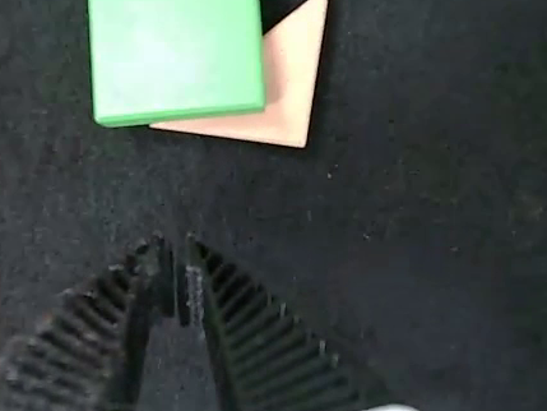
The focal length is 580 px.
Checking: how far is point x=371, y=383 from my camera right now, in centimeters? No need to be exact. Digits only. 9
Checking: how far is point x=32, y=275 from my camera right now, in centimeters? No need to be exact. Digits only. 14
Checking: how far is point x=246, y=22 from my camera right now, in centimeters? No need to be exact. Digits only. 11
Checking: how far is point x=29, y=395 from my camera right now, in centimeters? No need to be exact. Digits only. 8
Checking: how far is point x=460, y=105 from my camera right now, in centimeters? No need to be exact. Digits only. 14
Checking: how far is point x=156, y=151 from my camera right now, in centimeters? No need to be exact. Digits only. 13
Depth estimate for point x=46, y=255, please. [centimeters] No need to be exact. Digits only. 13
